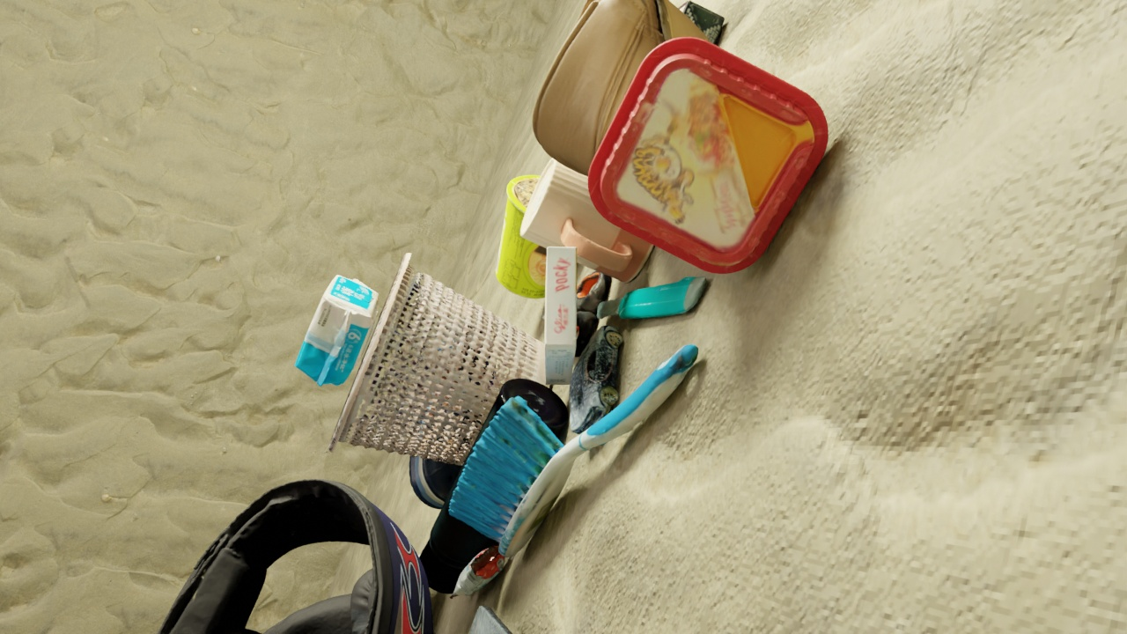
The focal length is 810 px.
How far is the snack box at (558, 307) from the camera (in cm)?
70.8
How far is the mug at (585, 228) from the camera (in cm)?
71.3
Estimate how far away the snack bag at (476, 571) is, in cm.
77.4
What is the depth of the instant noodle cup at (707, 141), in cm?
50.6
